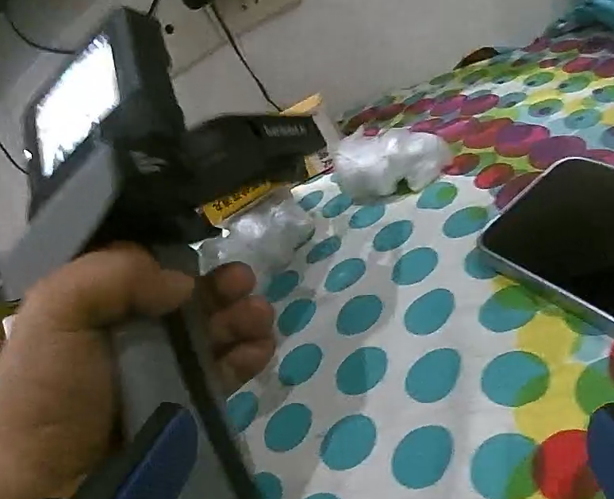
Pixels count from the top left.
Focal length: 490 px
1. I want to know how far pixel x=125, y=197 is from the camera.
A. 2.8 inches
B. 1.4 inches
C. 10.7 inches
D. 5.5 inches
D
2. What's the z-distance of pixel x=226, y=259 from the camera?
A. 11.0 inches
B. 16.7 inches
A
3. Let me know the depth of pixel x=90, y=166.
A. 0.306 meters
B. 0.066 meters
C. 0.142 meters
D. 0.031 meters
C
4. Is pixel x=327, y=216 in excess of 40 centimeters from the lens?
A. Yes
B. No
B
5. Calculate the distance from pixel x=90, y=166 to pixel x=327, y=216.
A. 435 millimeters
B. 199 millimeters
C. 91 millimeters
B
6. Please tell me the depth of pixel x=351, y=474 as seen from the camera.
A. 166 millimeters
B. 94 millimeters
A
